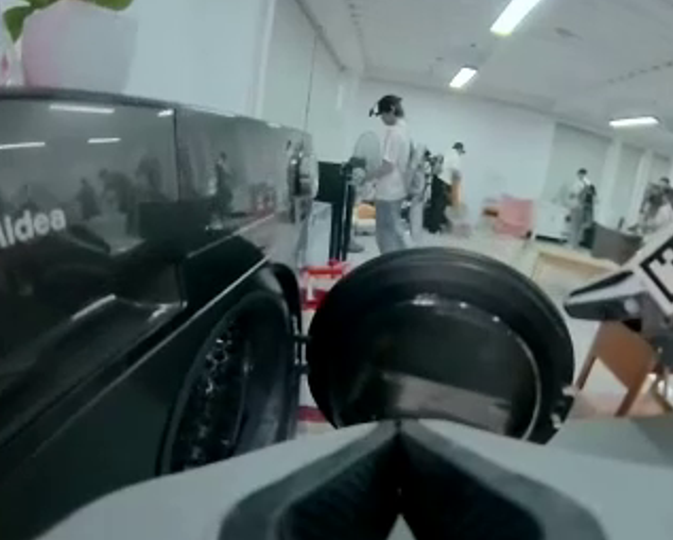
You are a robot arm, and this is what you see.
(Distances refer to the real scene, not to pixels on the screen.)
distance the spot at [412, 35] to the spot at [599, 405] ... 416.8 centimeters
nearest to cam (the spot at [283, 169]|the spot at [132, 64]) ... the spot at [283, 169]
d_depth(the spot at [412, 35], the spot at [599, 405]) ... 215.4 centimeters
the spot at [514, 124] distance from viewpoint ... 419.1 centimeters
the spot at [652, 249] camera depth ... 20.9 centimeters
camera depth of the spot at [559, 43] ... 245.8 centimeters
